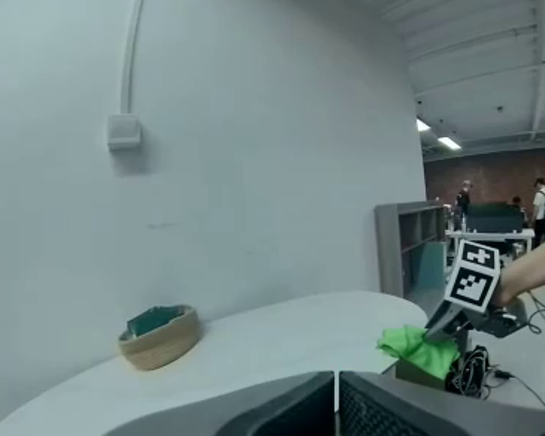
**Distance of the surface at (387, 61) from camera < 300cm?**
Yep.

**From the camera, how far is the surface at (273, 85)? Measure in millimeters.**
885mm.

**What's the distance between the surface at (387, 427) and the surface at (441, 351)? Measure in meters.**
0.399m.

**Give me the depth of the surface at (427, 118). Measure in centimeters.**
336.0cm.

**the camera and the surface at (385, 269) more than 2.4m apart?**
Nope.

